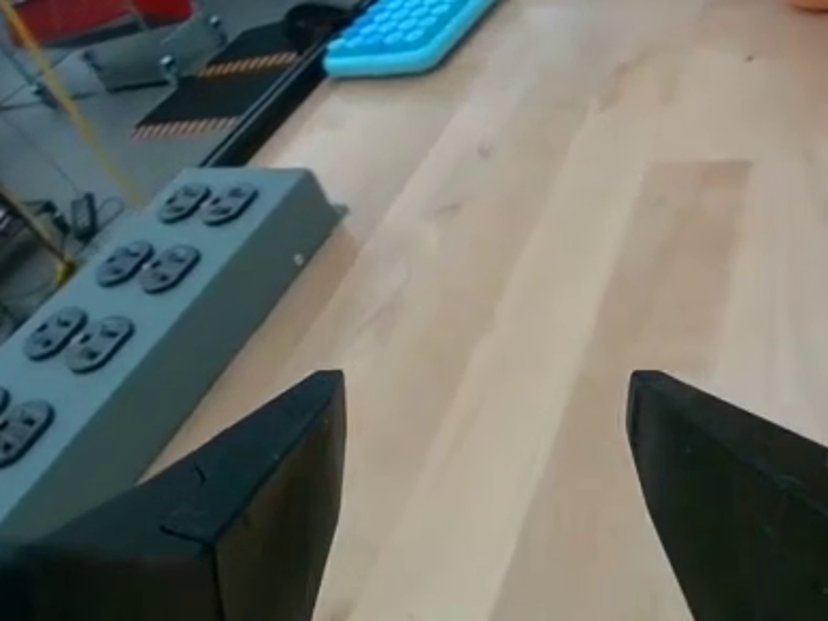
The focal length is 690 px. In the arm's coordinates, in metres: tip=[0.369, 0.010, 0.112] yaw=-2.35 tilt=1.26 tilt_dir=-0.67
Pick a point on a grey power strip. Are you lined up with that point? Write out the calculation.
Grey power strip: pixel (52, 428)
Going straight down, the gripper lands: below the picture
Gap right in the picture ≈ -0.214 m
Gap up in the picture ≈ 0.115 m
Picture right, in the arm's axes = (cos(yaw), sin(yaw)) = (cos(-2.35), sin(-2.35)) = (-0.703, -0.711)
Picture up, in the arm's axes = (-sin(yaw), cos(yaw)) = (0.711, -0.703)
Move = gap right · picture right + gap up · picture up = -0.214 · (-0.703, -0.711) + 0.115 · (0.711, -0.703) = (0.232, 0.071) m
Target = tip + move = (0.369, 0.010) + (0.232, 0.071) = (0.601, 0.081) m
Distance to move = √(0.232² + 0.071²) = 0.243 m
Lined up (within 0.02 m)? 0.243 ≥ 0.02, so no
